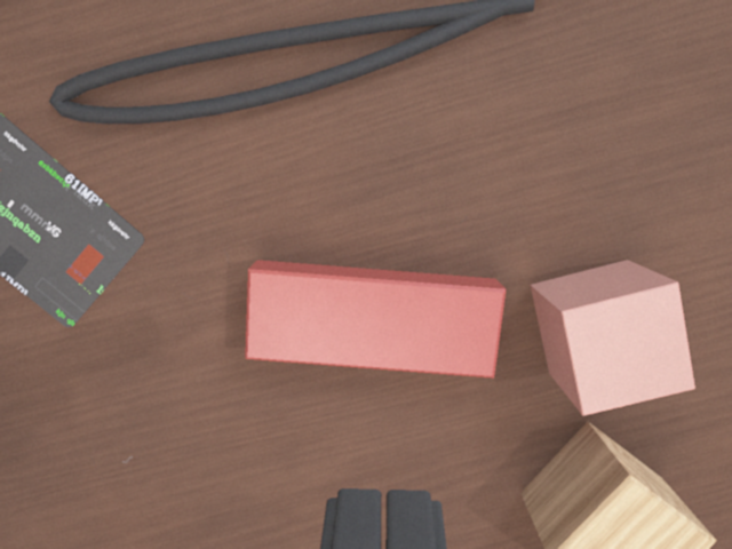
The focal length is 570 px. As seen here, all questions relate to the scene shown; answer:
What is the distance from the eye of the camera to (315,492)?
0.262 metres

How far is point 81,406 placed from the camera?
0.254m

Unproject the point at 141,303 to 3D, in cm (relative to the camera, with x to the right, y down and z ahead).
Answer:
(-9.6, 1.2, 24.4)

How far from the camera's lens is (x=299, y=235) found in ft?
0.776

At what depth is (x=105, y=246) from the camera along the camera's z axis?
0.779 ft

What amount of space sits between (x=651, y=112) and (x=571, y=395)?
115 millimetres

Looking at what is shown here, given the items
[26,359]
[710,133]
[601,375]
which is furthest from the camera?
[26,359]

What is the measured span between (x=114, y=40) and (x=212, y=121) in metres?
0.047

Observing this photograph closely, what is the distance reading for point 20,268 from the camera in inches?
9.44

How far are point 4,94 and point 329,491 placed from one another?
8.47 inches

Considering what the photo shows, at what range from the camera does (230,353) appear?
0.814 ft

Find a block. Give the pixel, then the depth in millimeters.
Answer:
(373, 318), 222 millimeters

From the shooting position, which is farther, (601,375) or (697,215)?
(697,215)

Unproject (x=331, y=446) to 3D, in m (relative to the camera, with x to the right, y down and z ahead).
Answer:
(-0.016, 0.077, 0.257)

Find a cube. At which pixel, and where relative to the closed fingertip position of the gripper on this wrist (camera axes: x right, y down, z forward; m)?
(607,501), offset (0.087, 0.040, 0.111)

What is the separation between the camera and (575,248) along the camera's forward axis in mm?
237

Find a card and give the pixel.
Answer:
(56,230)

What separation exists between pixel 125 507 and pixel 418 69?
0.233 meters

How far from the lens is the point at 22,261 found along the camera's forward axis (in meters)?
0.239

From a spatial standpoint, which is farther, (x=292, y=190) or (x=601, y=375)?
(x=292, y=190)
